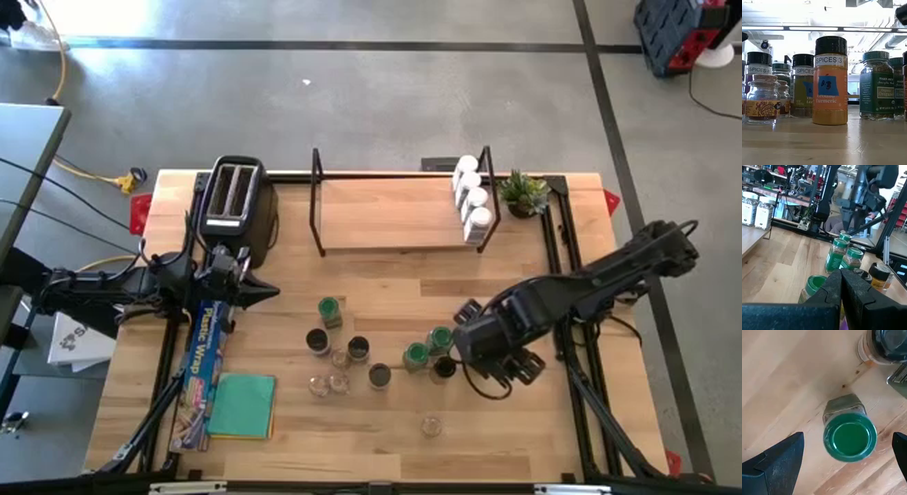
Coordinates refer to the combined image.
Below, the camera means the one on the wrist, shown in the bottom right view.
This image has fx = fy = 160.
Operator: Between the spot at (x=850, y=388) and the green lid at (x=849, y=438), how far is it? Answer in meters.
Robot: Straight line: 0.111 meters.
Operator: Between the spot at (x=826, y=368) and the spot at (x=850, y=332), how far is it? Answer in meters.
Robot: Straight line: 0.055 meters.
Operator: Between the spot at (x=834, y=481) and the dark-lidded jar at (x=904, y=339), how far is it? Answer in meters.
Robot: Straight line: 0.236 meters.
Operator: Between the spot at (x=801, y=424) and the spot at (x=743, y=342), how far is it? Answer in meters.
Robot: Straight line: 0.141 meters.
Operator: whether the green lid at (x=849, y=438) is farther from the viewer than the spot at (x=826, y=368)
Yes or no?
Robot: No
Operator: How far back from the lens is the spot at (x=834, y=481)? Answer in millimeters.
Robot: Depth: 270 millimeters.
